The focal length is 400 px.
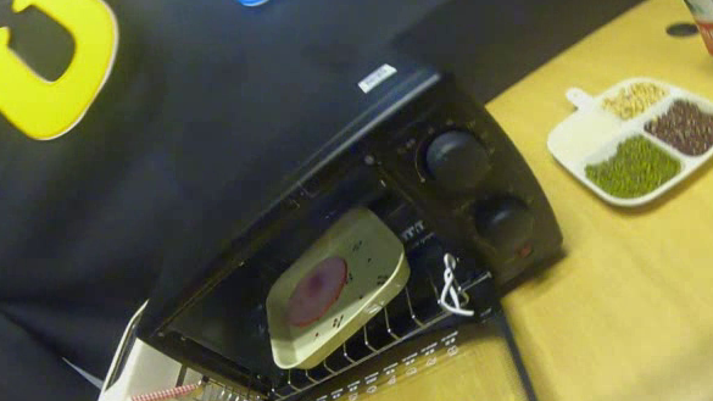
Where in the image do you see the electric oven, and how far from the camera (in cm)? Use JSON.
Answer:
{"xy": [412, 177], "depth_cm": 23.6}

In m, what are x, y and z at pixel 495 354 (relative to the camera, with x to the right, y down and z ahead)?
(0.098, 0.116, 0.236)

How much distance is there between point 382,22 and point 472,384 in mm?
442

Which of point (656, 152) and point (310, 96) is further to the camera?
point (310, 96)

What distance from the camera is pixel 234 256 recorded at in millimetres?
255

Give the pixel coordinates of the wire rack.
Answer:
(389,340)

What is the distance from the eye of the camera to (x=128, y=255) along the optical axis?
60.3 cm

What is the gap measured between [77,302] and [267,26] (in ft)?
2.18

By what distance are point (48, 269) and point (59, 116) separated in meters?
0.35

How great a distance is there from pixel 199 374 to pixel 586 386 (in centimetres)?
37.7

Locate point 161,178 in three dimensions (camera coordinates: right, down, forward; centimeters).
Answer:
(-28.9, -4.6, 53.1)

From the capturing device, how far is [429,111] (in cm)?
21.4

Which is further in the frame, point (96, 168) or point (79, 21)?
point (96, 168)

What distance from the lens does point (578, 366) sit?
201mm

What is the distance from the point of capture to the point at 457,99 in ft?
0.69

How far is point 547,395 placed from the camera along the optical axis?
0.20 m

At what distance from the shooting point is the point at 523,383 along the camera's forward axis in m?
0.19

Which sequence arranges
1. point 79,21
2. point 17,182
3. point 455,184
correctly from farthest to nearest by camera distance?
point 17,182, point 79,21, point 455,184

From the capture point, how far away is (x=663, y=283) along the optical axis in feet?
0.64
